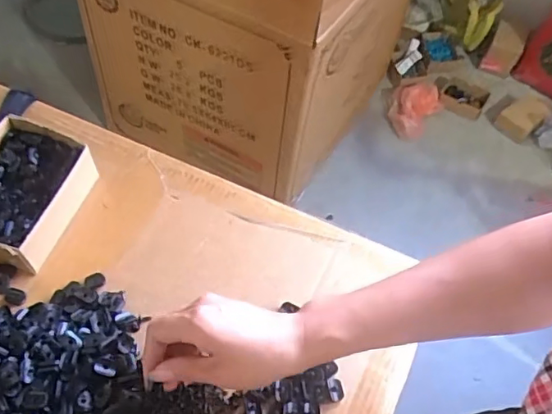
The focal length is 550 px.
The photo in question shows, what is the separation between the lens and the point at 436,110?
1.793 m

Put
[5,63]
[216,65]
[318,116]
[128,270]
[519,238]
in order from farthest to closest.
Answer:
[5,63], [318,116], [216,65], [128,270], [519,238]

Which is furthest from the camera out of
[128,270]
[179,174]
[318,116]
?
[318,116]

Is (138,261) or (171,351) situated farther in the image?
(138,261)

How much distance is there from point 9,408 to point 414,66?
172.0 cm

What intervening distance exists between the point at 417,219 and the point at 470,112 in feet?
1.398

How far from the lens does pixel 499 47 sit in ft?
6.427

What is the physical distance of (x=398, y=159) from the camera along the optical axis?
1.695 meters

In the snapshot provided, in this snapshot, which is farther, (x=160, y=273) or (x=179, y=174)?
(x=179, y=174)

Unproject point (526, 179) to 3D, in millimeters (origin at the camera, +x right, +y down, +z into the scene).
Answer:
(749, -78, 1743)

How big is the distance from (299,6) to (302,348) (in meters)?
0.779

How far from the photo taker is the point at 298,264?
54.6cm

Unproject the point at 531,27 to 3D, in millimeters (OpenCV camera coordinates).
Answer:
(836, -588, 1951)

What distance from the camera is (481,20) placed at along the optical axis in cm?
189.7

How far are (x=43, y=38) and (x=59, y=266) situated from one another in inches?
62.20

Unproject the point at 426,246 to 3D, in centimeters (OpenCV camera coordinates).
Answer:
(42.8, 11.5, 161.9)

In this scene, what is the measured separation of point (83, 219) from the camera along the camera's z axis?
1.812 feet

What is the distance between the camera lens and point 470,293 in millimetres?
391

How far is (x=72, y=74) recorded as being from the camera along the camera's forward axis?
1798 mm

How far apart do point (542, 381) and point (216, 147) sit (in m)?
1.227

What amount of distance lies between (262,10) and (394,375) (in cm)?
74.2

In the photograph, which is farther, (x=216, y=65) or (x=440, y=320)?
(x=216, y=65)

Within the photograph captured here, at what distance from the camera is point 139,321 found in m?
0.494
